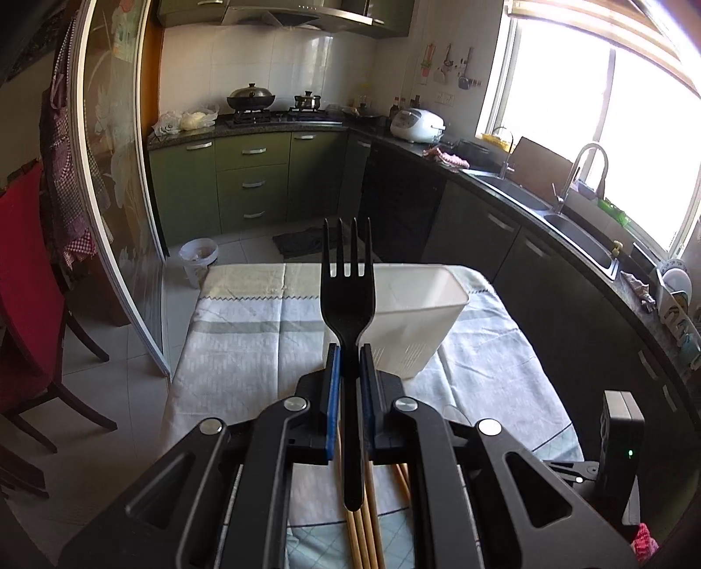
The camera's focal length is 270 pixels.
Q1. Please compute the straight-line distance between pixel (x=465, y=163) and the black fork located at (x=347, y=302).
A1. approximately 1293 mm

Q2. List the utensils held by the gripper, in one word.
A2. Fork

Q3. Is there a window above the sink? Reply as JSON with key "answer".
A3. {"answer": "yes"}

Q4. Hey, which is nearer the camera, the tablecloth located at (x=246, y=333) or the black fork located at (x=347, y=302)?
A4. the black fork

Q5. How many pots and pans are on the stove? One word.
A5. Two

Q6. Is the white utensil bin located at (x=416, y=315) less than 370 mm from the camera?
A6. yep

